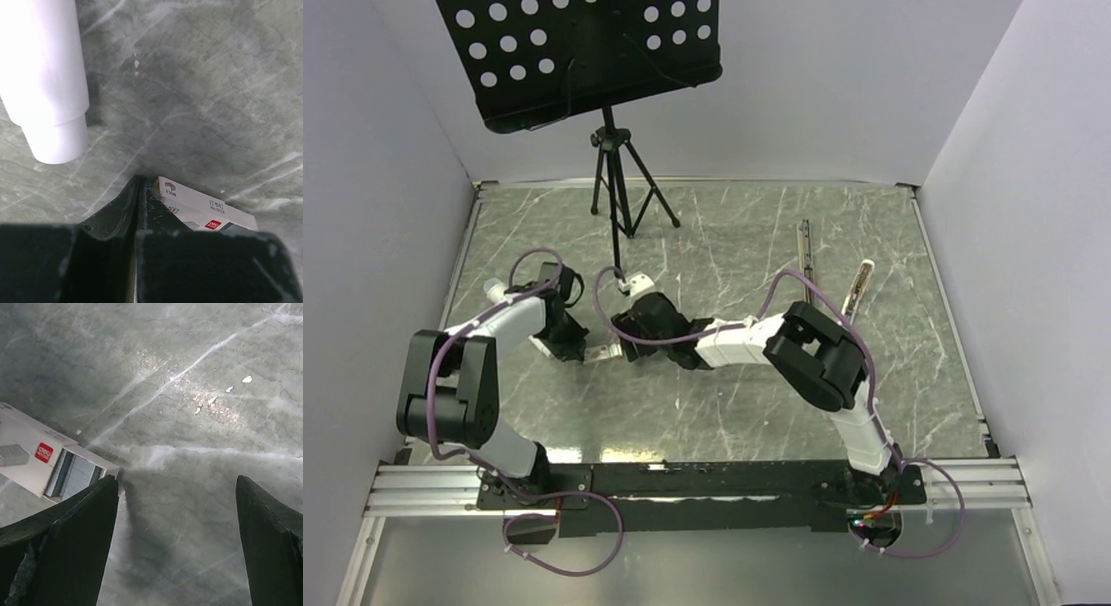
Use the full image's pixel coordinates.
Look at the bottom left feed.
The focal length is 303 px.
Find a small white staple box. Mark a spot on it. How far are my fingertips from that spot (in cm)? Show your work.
Where the fingertips would meet: pixel (175, 483), depth ≈ 14.9 cm
Small white staple box: pixel (16, 447), depth ≈ 15.5 cm
Forward = object depth - fingertip depth = 15.5 - 14.9 = 0.6 cm
Right of the fingertips ≈ -8.2 cm
Down from the fingertips ≈ -1.8 cm
Distance = √(forward² + right² + down²) = √(0.6² + (-8.2)² + (-1.8)²) = 8.4 cm
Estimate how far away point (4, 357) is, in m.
0.177
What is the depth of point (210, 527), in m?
0.154
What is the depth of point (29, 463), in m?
0.153
